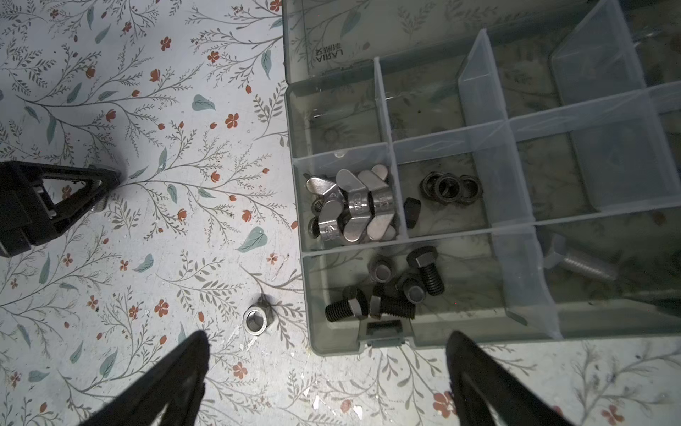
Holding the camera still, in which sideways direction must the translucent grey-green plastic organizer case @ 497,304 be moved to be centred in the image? Left.
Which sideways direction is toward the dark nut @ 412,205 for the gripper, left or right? Right.
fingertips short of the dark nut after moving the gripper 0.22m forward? No.
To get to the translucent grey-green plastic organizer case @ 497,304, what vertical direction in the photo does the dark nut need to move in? Down.
